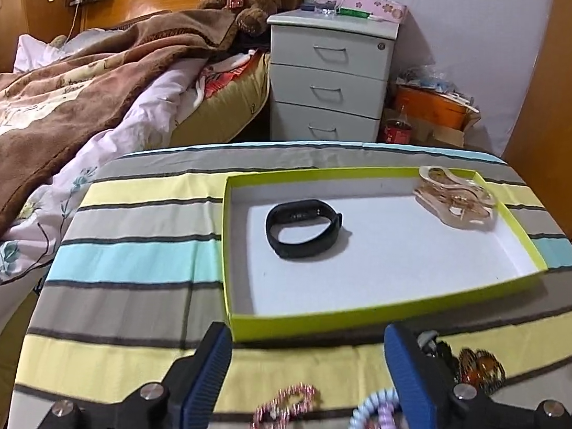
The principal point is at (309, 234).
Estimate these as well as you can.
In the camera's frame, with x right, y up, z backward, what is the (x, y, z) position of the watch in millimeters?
(-7, 29, -284)
